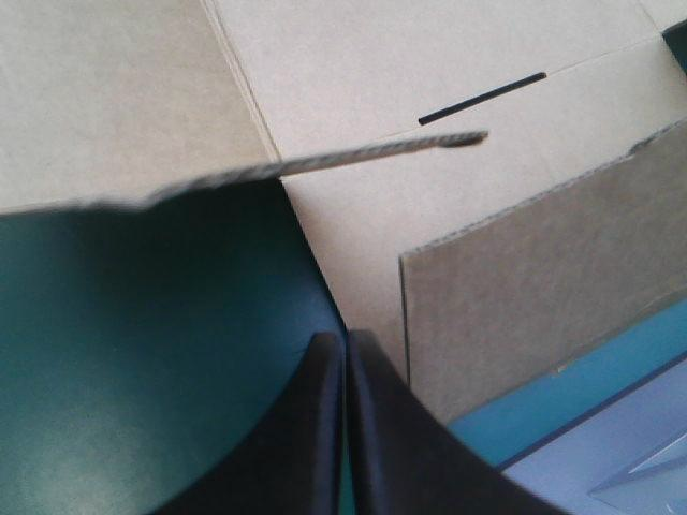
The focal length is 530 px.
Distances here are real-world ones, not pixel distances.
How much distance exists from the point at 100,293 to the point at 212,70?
0.10m

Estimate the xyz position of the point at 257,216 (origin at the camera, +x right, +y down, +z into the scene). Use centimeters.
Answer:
(-3.1, -0.6, 20.2)

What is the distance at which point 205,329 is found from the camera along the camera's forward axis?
192mm

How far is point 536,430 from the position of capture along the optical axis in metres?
0.19

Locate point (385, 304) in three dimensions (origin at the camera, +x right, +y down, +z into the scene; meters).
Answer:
(0.018, 0.028, 0.201)

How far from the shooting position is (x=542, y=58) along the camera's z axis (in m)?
0.22

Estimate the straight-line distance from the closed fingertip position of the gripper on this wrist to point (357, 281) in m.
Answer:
0.08

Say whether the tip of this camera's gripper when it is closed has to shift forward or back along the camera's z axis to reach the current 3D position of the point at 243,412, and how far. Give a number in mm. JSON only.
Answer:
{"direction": "forward", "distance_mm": 66}

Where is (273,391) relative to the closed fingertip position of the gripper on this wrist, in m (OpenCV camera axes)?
(-0.025, 0.025, 0.068)

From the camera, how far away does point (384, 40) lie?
22.3cm

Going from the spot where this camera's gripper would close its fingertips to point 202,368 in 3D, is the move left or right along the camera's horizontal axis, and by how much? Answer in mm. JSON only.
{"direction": "left", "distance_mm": 50}

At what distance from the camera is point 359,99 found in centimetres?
21.6

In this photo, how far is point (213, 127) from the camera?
0.21 metres

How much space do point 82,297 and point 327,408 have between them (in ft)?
0.46

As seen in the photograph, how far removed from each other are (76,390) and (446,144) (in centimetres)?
16.5

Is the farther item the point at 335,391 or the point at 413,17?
the point at 413,17

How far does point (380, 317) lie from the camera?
199mm

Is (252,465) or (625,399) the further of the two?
(625,399)

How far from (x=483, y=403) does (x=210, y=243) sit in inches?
4.65

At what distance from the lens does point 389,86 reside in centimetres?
21.8

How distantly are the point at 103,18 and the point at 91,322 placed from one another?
0.12 m

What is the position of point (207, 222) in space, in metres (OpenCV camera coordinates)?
(-0.050, -0.003, 0.201)

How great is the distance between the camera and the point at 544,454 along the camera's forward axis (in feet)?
0.62

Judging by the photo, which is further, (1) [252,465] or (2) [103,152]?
(2) [103,152]

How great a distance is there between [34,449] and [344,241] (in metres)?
0.13
